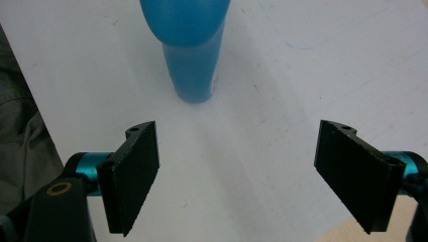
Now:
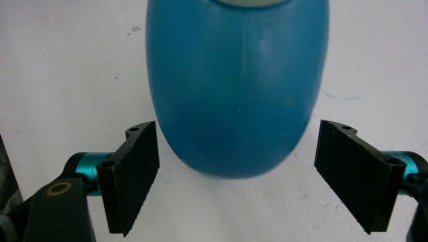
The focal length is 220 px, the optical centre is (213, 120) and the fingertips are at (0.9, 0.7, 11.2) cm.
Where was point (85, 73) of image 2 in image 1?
[88, 19]
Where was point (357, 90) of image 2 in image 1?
[314, 43]
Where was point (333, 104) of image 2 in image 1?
[292, 52]
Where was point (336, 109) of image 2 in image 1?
[294, 57]
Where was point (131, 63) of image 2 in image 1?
[127, 12]
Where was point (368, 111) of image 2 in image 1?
[322, 61]
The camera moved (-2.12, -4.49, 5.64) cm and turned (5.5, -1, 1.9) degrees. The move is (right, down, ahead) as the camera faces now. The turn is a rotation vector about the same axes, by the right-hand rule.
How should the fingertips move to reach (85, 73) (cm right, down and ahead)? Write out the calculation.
In image 1: (88, 19)
Lens distortion: small
With the camera's turn undone = (88, 19) rotated by (-5.5, 1, -1.9) degrees = (95, 48)
Disparity in y = 48 − 73 = -25 px
Pixels from centre = 48 − 120 = -72 px
Depth = (focal length × move down − pixels from centre × move ahead) / disparity = (220 × (-4.49) − (-72) × 5.64) / (-25) = (-987.8 − (-406.08)) / (-25) = -581.72 / (-25) = 23.3 cm
Right of the camera ≈ -13.7 cm
Down from the camera ≈ -5.1 cm
From the fingertips = (right, down, depth) − fingertips = (-13.7, -5.1, 23.3) − (0.9, 0.7, 11.2) = (-14.6, -5.8, 12.1) cm
Between the fingers? no
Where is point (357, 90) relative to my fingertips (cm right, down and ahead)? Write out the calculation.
In image 1: (314, 43)
Lens distortion: small
With the camera's turn undone = (314, 43) rotated by (-5.5, 1, -1.9) degrees = (313, 62)
Disparity in x = 313 − 357 = -44 px
Pixels from centre = 313 − 213 = 100 px
Depth = (focal length × move right − pixels from centre × move ahead) / disparity = (220 × (-2.12) − 100 × 5.64) / (-44) = (-466.4 − 564) / (-44) = -1030.4 / (-44) = 23.4 cm
Right of the camera ≈ 15.5 cm
Down from the camera ≈ -3.3 cm
From the fingertips = (right, down, depth) − fingertips = (15.5, -3.3, 23.4) − (0.9, 0.7, 11.2) = (14.6, -4.0, 12.2) cm
Between the fingers? no
